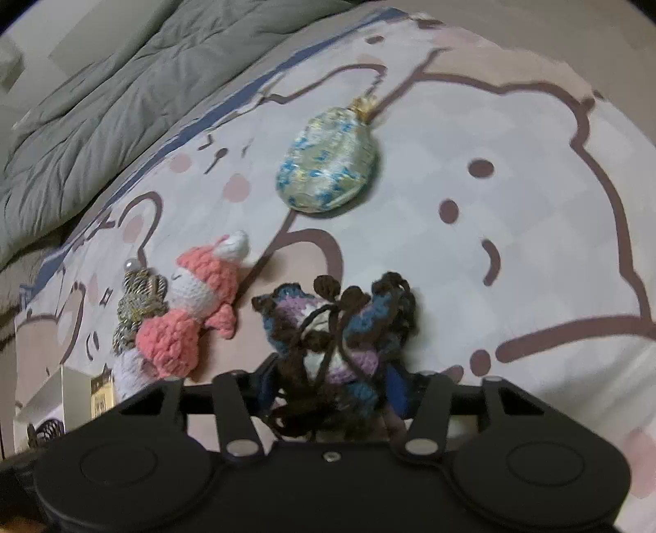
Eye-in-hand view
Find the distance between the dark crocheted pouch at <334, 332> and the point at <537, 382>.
0.11 metres
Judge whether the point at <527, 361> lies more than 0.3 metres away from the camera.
No
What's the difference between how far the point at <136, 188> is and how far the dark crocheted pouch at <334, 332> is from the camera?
0.23 metres
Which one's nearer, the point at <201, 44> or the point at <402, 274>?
The point at <402, 274>
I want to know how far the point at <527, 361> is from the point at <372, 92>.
0.27 metres
